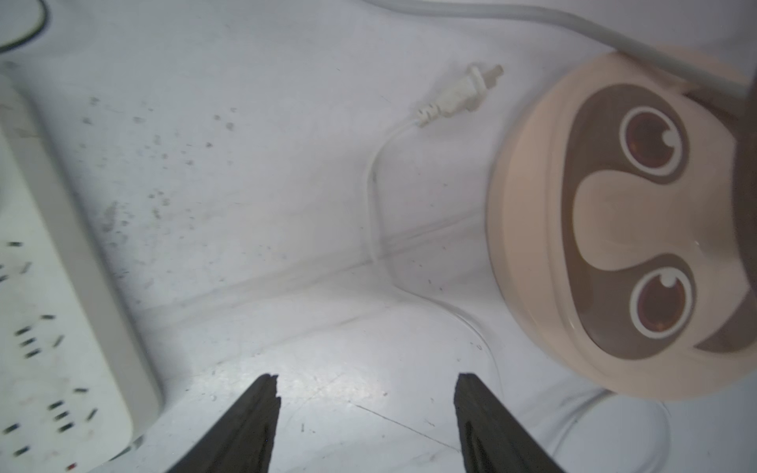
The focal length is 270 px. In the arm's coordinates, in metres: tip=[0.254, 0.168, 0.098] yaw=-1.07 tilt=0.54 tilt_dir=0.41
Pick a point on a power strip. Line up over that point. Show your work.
Power strip: at (80, 395)
Going straight down, the gripper lands at: (366, 326)
Error right in the image ≈ -0.157 m
Error up in the image ≈ -0.027 m
Image right, in the arm's axes = (cos(yaw), sin(yaw)) = (cos(-1.07), sin(-1.07)) = (0.480, -0.877)
Image up, in the arm's axes = (-sin(yaw), cos(yaw)) = (0.877, 0.480)
Move = error right * image right + error up * image up = -0.157 * (0.480, -0.877) + (-0.027) * (0.877, 0.480) = (-0.099, 0.125) m
New position = tip + move = (0.254, 0.168) + (-0.099, 0.125) = (0.155, 0.293) m
Length of the move = sqrt((-0.099)^2 + 0.125^2) = 0.159 m
Lined up to begin with (within 0.02 m)? 0.159 >= 0.02, so no
